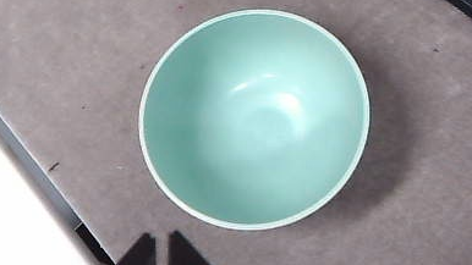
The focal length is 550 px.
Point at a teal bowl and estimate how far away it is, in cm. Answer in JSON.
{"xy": [253, 117], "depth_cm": 33.9}
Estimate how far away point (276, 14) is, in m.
0.30
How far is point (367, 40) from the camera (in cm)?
33.6
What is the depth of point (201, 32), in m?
0.31
